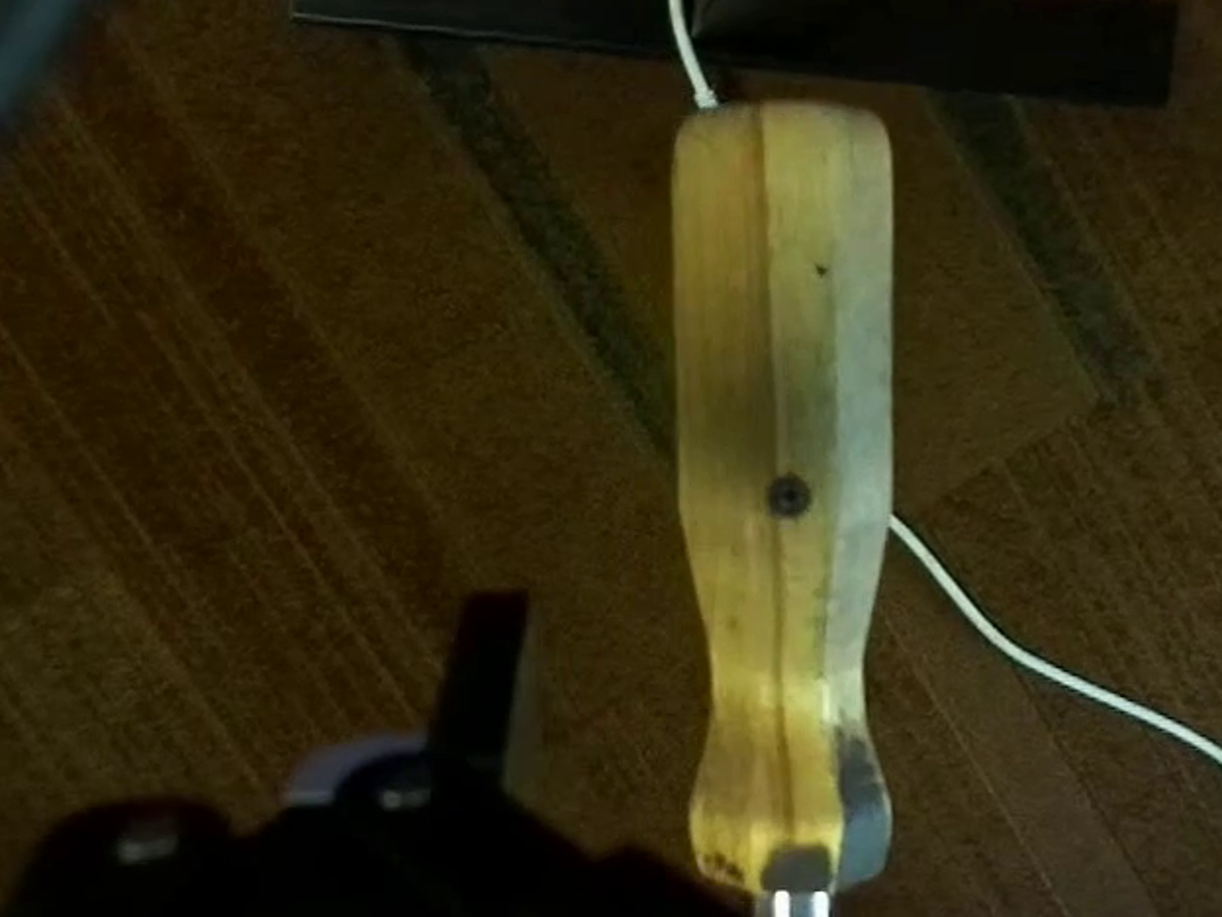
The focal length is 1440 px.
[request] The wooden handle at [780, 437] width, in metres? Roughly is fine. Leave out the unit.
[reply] 0.03
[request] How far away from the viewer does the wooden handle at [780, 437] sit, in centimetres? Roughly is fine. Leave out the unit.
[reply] 23
